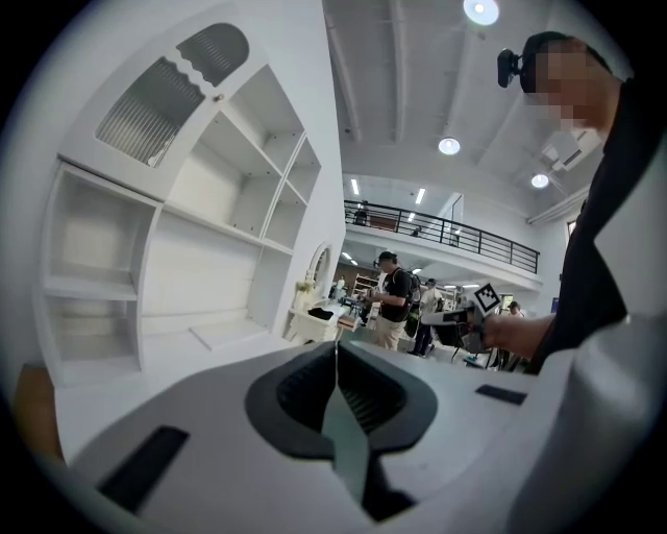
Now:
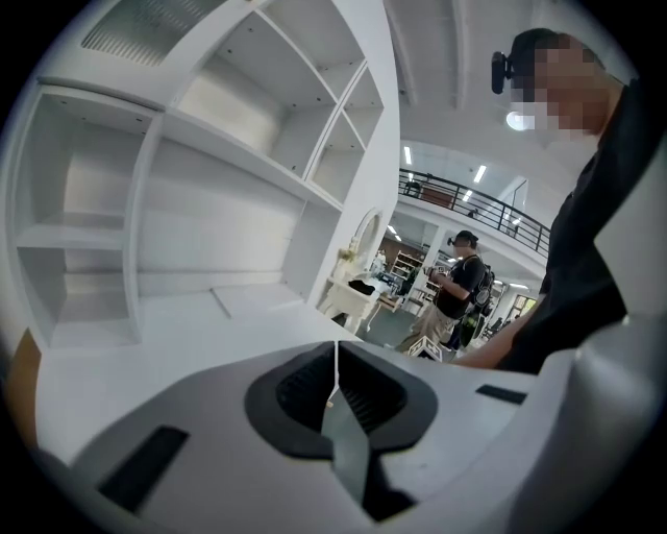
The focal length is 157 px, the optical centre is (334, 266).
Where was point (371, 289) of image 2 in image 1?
[329, 314]
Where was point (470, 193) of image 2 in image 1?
[413, 215]
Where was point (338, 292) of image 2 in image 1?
[299, 321]
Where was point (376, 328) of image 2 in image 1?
hidden
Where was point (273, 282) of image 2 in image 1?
[240, 318]
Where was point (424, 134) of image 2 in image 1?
[368, 167]
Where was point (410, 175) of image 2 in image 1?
[357, 206]
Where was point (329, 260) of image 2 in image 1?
[287, 295]
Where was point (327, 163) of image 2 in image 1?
[279, 215]
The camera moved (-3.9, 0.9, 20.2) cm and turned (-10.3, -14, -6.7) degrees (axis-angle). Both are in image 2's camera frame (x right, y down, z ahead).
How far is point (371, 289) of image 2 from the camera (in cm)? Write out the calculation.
Match in image 1: (329, 314)
Lens distortion: small
With the camera's turn undone = (329, 314) rotated by (10.3, 14, 6.7) degrees = (363, 286)
Disparity in x = 363 - 371 = -8 px, too small to triangulate
Depth by eye ≈ 150.5 cm
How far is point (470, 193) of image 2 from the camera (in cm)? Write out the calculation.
Match in image 1: (413, 215)
Lens distortion: too large to triangulate
Depth by eye ≈ 320.1 cm
